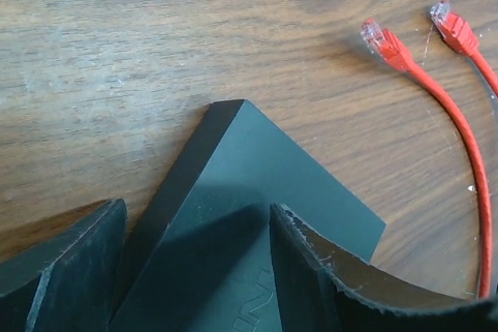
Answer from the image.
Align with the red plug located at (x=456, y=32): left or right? Right.
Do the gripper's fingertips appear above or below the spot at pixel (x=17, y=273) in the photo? Above.
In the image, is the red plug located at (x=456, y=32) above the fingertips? Yes.
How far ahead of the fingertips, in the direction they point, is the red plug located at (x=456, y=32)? Approximately 5.2 inches.
